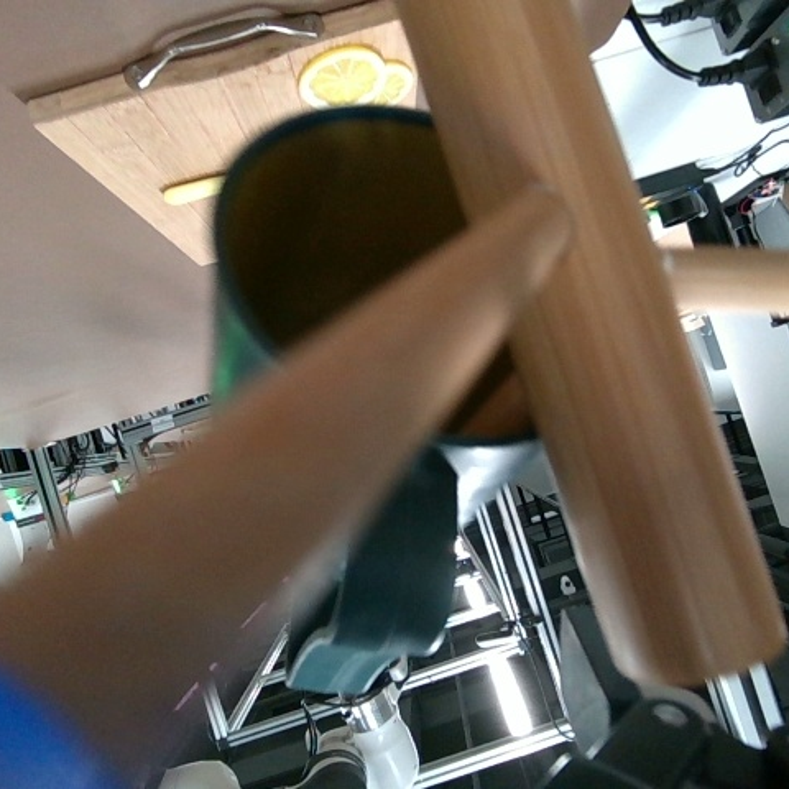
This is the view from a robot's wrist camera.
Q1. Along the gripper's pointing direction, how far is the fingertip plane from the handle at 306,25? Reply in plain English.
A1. In the pointing direction, the distance still to close between the jaws and the handle at 306,25 is 22.8 centimeters.

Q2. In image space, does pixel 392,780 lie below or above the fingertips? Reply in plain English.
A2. In the picture, pixel 392,780 is below the fingertips.

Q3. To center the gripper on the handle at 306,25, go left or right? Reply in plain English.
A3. In the photo, the handle at 306,25 is found to the left of the gripper.

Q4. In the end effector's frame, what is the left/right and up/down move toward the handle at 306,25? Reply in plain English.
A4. To line the gripper up with the handle at 306,25 in its own frame, it should move 5.4 centimeters left and 26.3 centimeters up.

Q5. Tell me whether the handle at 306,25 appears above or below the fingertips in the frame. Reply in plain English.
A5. In the frame, the handle at 306,25 is above the fingertips.

